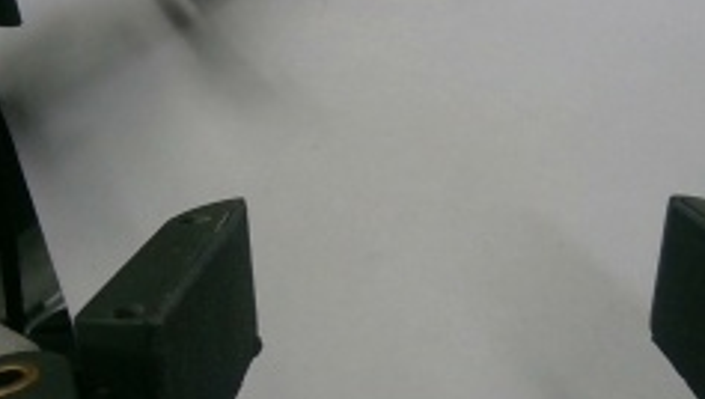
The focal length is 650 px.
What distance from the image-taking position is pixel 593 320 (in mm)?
164

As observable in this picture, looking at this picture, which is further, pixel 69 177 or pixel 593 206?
pixel 69 177

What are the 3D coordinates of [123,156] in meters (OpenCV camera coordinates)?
(-0.107, -0.019, 0.317)

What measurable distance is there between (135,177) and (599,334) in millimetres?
219

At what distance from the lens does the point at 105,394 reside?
73 mm

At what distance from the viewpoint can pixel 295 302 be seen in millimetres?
214

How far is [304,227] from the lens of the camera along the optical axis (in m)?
0.235

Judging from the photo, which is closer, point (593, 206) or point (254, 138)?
point (593, 206)

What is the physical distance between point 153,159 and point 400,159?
0.128 meters

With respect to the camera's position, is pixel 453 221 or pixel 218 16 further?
pixel 218 16

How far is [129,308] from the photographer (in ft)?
0.246

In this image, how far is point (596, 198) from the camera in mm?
188

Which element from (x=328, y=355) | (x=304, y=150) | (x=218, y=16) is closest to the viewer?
(x=328, y=355)

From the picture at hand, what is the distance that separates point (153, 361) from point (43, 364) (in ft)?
0.044

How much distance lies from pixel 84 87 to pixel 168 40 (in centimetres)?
5.5

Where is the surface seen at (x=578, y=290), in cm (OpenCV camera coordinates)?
(6.2, 2.5, 17.2)

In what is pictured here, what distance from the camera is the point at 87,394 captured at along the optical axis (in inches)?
2.88

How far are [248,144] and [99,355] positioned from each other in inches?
8.38

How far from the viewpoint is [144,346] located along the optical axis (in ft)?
0.233

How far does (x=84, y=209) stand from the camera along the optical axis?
304mm

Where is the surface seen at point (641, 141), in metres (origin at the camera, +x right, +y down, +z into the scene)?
(0.089, -0.018, 0.193)

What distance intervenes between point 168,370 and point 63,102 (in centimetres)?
34.2

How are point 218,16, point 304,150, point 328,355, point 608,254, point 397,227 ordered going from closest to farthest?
point 608,254 → point 328,355 → point 397,227 → point 304,150 → point 218,16
